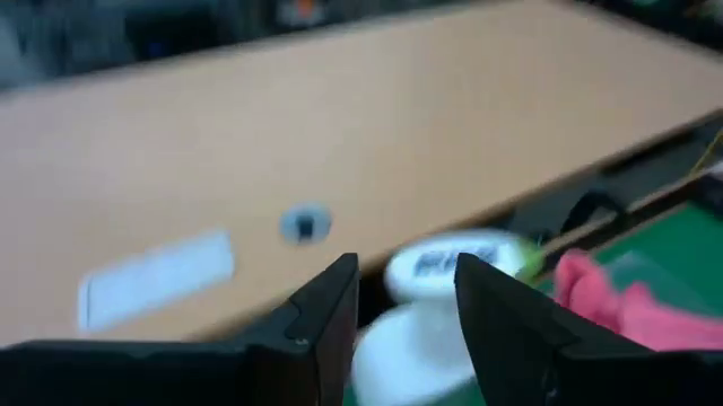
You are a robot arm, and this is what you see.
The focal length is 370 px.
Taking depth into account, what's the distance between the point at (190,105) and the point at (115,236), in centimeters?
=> Roughly 36.5 centimeters.
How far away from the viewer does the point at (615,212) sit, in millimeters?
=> The camera is 558 millimeters from the point at (615,212).
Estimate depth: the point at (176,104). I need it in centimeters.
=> It's 78.5 centimeters away.
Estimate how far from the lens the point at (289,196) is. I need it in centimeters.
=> Maybe 58.3 centimeters.
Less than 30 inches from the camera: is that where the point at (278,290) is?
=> yes
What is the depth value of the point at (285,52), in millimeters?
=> It's about 974 millimeters away.
